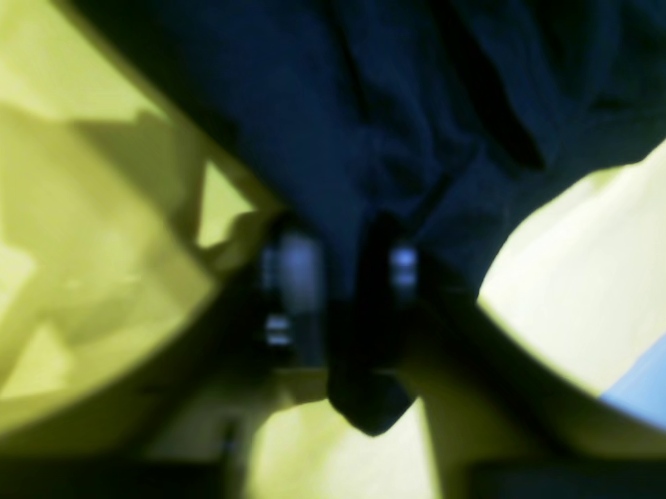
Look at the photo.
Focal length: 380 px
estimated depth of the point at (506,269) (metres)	0.174
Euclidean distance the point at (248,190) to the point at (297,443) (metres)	0.114
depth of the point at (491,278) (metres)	0.168
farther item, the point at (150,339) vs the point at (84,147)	point at (150,339)
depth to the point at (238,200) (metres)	0.099
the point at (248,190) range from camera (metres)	0.100
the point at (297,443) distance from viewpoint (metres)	0.159
